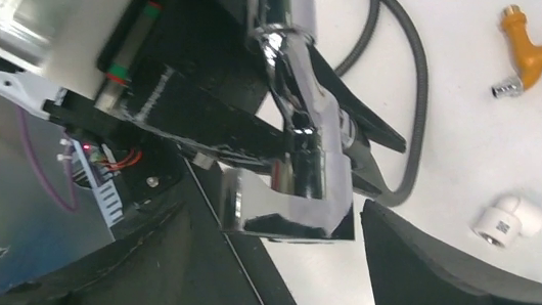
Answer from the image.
[request] With pixel columns counted from the left edge, is the centre column minus the white elbow fitting's column positive or negative?
[reply] Negative.
[request] Which sits closer to the frame's right border: the white elbow fitting or the chrome faucet?
[reply] The white elbow fitting.
